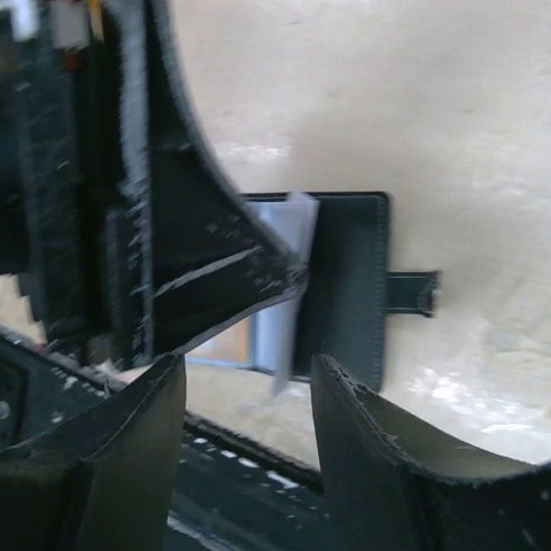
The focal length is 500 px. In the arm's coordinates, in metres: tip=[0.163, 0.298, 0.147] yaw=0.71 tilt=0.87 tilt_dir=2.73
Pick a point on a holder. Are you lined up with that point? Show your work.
Holder: pixel (352, 287)
Where the gripper would land if lowered vertically: (357, 320)
Error right in the picture ≈ -0.002 m
Error up in the picture ≈ 0.016 m
Picture right, in the arm's axes = (cos(yaw), sin(yaw)) = (cos(0.71), sin(0.71)) = (0.758, 0.652)
Picture up, in the arm's axes = (-sin(yaw), cos(yaw)) = (-0.652, 0.758)
Move = error right * picture right + error up * picture up = -0.002 * (0.758, 0.652) + 0.016 * (-0.652, 0.758) = (-0.012, 0.011) m
Goal = tip + move = (0.163, 0.298) + (-0.012, 0.011) = (0.151, 0.309) m
Distance to move = sqrt((-0.012)^2 + 0.011^2) = 0.016 m
Lined up (within 0.02 m)? 0.016 < 0.02, so yes
